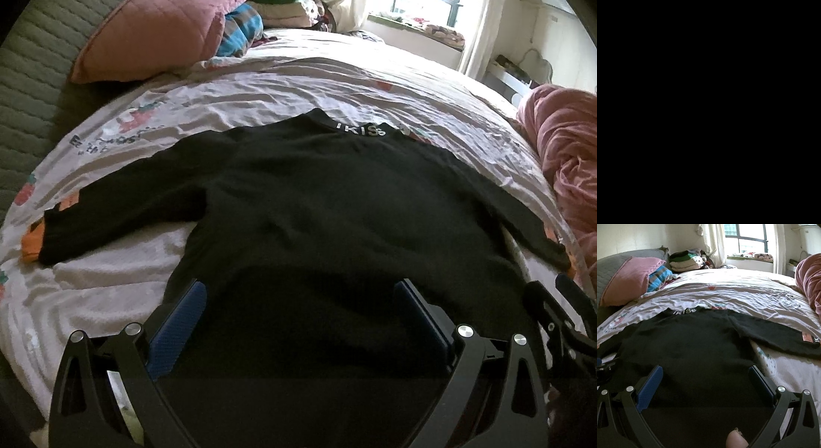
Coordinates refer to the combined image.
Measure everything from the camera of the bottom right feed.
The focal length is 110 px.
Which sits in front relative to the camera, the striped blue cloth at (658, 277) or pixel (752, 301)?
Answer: That would be pixel (752, 301).
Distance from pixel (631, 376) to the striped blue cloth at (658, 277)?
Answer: Roughly 32.4 inches in a straight line.
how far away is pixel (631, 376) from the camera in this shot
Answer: 7.3 inches or so.
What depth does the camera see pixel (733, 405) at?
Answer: Roughly 5.6 inches.
